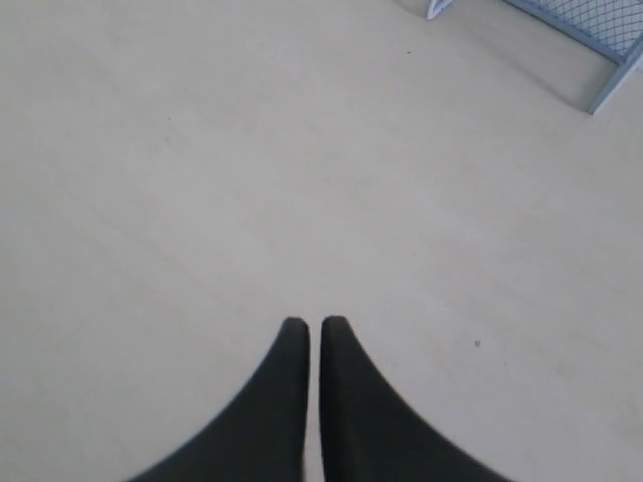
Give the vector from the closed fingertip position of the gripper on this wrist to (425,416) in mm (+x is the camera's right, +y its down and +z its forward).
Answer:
(76, 109, 236)

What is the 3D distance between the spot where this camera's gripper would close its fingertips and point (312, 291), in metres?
0.277

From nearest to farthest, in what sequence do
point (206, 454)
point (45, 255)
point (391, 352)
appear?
1. point (206, 454)
2. point (391, 352)
3. point (45, 255)

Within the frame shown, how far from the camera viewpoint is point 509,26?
550 mm

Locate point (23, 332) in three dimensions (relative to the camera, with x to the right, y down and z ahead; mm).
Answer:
(-221, 85, 373)

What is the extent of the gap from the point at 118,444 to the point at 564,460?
0.307m

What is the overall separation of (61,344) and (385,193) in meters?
0.285

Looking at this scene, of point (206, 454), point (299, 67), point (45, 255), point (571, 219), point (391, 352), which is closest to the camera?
point (206, 454)

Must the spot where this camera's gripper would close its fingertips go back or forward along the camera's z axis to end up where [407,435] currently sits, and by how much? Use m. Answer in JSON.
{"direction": "back", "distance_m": 0.050}

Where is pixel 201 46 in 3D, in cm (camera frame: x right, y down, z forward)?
(-12.3, -18.0, 51.7)

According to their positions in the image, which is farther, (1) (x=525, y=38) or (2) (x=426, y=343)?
(1) (x=525, y=38)

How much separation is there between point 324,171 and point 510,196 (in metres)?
0.169

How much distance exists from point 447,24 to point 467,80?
8.2 cm

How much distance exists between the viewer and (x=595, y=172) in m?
0.463

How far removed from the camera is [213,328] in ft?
1.245

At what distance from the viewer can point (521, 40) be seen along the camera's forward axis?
1.771ft

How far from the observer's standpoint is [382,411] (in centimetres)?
7.7

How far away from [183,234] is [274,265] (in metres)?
0.082

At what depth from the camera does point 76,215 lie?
420 mm

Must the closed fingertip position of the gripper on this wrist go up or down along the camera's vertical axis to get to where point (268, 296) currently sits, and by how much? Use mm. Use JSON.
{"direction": "down", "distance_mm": 29}

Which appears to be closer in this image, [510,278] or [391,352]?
[391,352]

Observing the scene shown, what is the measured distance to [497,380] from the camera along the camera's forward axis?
1.214ft

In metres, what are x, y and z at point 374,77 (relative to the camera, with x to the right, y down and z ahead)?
(0.056, -0.145, 0.507)

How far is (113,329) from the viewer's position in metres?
0.376

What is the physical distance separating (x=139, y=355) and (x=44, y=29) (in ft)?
1.206

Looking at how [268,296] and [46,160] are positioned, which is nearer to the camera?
[268,296]

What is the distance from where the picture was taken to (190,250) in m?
0.409
